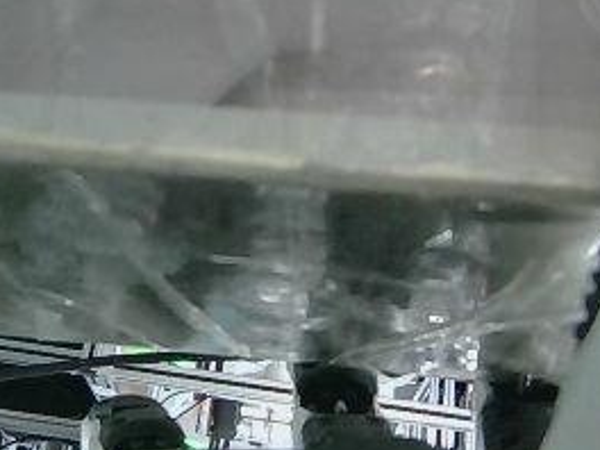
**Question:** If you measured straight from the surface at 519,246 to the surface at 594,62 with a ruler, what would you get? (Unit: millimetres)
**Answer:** Around 24 millimetres, point to point.

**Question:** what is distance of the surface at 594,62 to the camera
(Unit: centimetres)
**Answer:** It's roughly 12.5 centimetres from the lens.

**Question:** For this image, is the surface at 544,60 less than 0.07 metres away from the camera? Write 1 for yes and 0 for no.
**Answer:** 0

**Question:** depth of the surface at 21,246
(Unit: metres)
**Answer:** 0.144 metres from the camera.

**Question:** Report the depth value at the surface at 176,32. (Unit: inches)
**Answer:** The surface at 176,32 sits about 4.9 inches away.

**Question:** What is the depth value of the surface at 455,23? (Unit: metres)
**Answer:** Its depth is about 0.126 metres.

